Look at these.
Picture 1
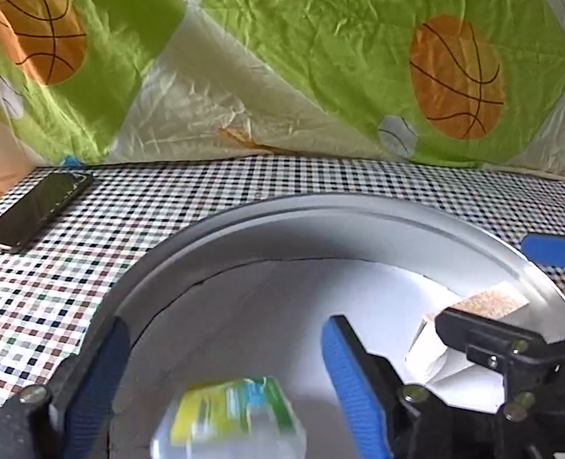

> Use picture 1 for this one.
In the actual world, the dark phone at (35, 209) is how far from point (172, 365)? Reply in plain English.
Between the dark phone at (35, 209) and point (172, 365), the distance is 26.8 cm.
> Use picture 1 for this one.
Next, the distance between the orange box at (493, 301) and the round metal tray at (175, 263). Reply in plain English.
Going straight from the orange box at (493, 301) to the round metal tray at (175, 263) covers 20.1 cm.
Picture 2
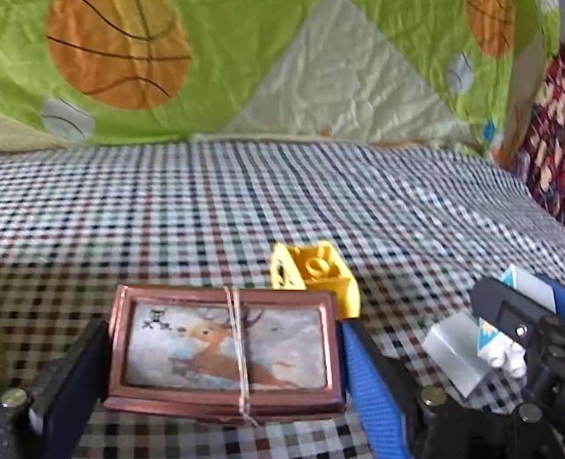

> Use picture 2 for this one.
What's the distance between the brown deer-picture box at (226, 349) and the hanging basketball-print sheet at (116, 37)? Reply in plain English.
The distance from the brown deer-picture box at (226, 349) to the hanging basketball-print sheet at (116, 37) is 34.5 cm.
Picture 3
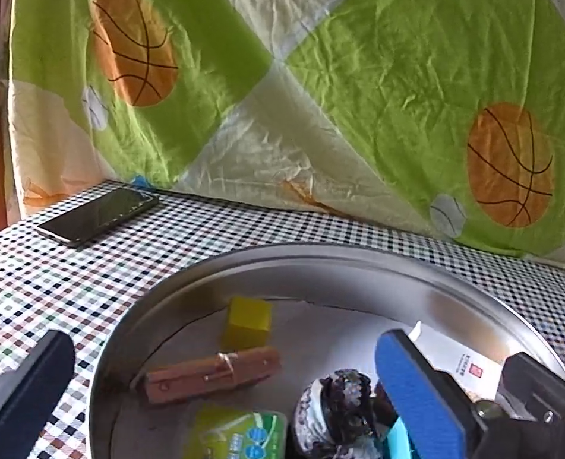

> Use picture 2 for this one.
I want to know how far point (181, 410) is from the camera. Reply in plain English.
Along the camera's viewing axis, point (181, 410) is 8.9 cm out.
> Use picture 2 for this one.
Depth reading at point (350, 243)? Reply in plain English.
From where the picture was taken, point (350, 243) is about 29.6 cm away.
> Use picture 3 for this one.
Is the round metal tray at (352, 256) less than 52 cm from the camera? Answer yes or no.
yes
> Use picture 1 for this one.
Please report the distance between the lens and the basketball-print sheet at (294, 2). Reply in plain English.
The camera is separated from the basketball-print sheet at (294, 2) by 33.4 cm.
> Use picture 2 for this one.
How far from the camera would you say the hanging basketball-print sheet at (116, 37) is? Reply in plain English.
The depth at the hanging basketball-print sheet at (116, 37) is 30.7 cm.
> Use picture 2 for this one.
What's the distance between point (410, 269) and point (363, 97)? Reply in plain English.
Straight-line distance, point (410, 269) to point (363, 97): 27.3 cm.
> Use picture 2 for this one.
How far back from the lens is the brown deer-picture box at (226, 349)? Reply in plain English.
Relative to the camera, the brown deer-picture box at (226, 349) sits at a depth of 10.2 cm.
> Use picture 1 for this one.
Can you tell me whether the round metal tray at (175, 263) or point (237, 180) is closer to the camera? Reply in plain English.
Between point (237, 180) and the round metal tray at (175, 263), the nearer to the camera turns out to be the round metal tray at (175, 263).
